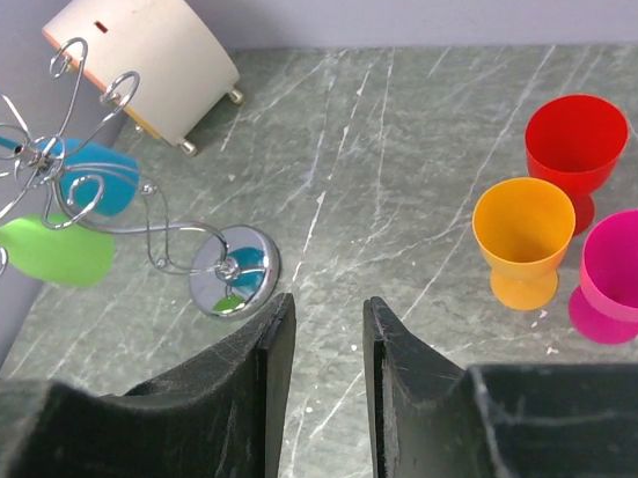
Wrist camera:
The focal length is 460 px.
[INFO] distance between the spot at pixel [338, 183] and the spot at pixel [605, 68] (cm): 39.0
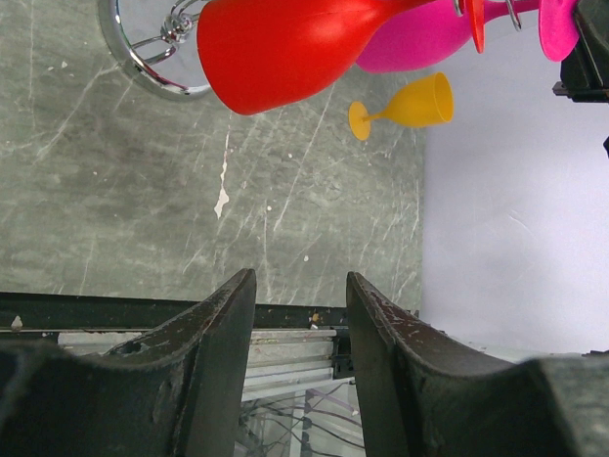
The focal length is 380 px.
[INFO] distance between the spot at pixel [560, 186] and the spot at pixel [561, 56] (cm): 64.6
